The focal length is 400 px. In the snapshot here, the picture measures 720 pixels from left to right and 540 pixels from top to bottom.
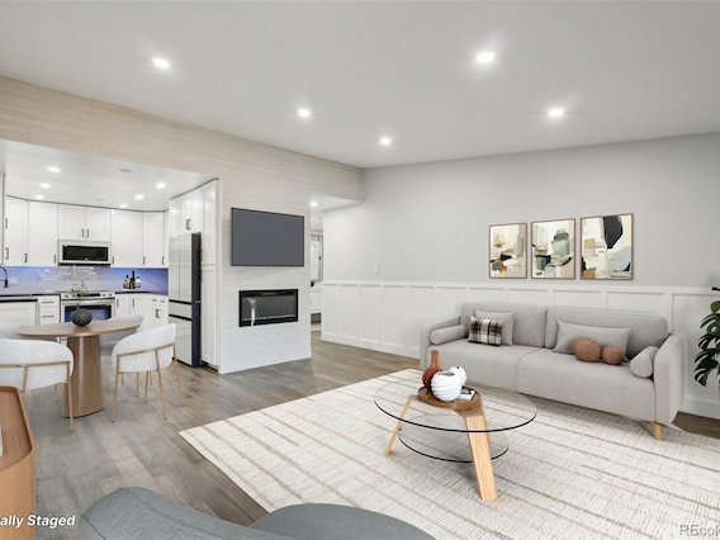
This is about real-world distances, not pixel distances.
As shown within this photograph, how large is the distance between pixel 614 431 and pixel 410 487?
1947mm

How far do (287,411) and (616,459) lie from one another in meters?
2.55

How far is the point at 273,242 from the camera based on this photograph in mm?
5087

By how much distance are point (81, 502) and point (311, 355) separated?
3716 millimetres

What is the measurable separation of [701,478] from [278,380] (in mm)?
3665

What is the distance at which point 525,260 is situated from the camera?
483 centimetres

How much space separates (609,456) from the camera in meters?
2.79

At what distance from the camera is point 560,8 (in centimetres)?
221

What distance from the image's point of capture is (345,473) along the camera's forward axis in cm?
252

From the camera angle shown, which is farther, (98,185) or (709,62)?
(98,185)

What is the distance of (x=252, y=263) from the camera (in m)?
4.89

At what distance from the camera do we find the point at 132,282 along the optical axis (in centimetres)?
737

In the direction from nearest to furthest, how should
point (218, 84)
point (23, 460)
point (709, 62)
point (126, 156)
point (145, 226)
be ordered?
1. point (23, 460)
2. point (709, 62)
3. point (218, 84)
4. point (126, 156)
5. point (145, 226)

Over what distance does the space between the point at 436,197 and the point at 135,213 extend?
207 inches

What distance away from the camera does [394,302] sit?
600cm

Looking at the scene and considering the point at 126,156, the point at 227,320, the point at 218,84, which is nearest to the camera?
the point at 218,84

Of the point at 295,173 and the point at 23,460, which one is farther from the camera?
the point at 295,173

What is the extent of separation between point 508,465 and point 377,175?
15.1 ft

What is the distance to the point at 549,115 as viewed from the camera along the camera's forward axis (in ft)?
12.2

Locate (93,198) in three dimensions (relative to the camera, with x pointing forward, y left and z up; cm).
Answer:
(592, 400, 108)

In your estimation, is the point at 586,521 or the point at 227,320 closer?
the point at 586,521

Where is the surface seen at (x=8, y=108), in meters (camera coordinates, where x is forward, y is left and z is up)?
(3.24, 2.90, 1.33)

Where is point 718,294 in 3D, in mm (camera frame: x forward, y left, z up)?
(3738, -3315, -228)
